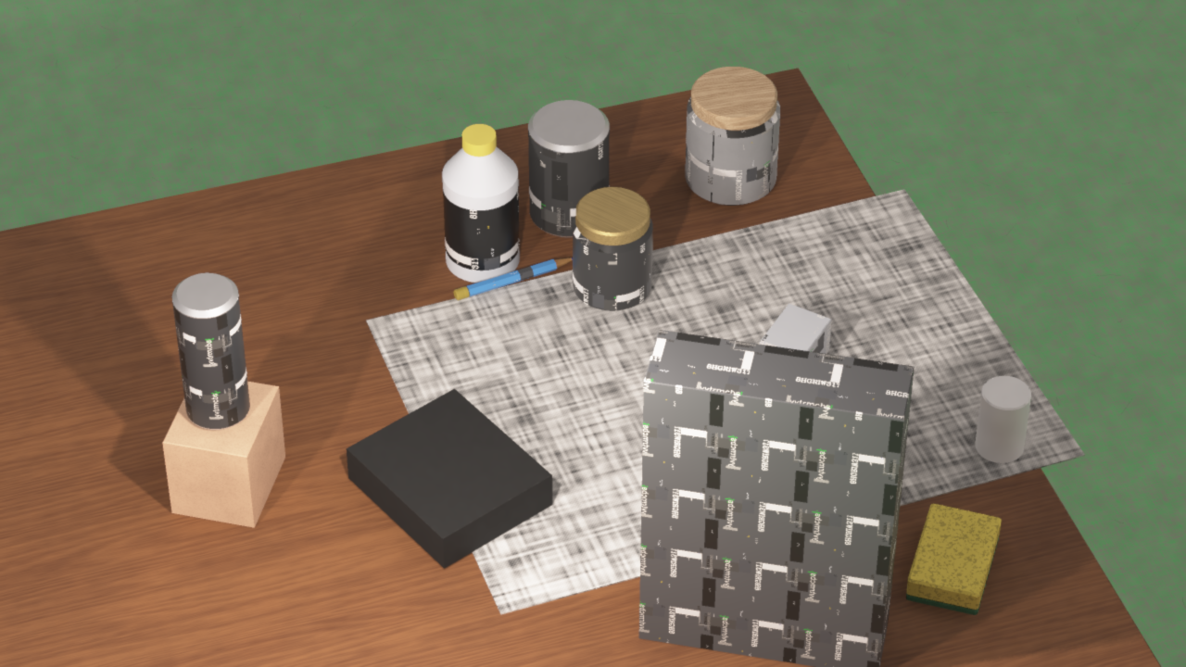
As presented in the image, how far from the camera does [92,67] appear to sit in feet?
14.363

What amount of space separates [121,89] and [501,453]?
1926 millimetres

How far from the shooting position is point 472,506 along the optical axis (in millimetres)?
2520

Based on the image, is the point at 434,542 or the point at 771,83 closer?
the point at 434,542

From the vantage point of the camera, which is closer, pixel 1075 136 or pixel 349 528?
pixel 349 528

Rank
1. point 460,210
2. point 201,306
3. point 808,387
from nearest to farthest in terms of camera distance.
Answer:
1. point 808,387
2. point 201,306
3. point 460,210

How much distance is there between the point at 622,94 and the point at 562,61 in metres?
0.114

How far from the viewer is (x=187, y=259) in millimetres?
2801

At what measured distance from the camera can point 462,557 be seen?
2527mm

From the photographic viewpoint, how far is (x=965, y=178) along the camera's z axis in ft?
13.784

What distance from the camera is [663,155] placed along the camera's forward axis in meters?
2.911

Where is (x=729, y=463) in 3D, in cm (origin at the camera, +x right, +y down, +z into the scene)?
(10.3, 9.9, 230.8)

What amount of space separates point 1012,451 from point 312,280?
656mm

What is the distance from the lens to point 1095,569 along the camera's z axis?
2.523 meters

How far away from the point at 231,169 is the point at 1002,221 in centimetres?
106.0

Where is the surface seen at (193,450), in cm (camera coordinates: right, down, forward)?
(-32.9, 9.6, 250.6)

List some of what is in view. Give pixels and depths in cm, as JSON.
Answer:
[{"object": "jar", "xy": [612, 249], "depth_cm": 269.4}, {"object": "pencil", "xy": [510, 278], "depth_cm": 276.8}]

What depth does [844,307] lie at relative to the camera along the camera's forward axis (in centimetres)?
275.3
